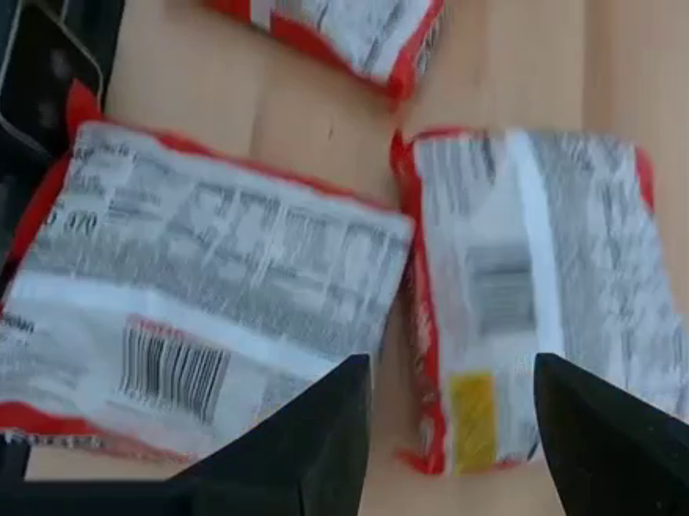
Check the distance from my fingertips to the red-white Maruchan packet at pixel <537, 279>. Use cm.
6.5
